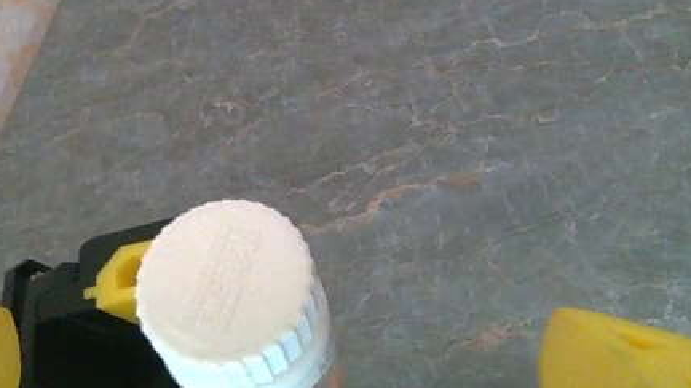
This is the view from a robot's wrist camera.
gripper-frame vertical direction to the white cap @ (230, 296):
down
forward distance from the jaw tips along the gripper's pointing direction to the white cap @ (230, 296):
3.6 cm
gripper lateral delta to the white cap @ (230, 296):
left 1.1 cm
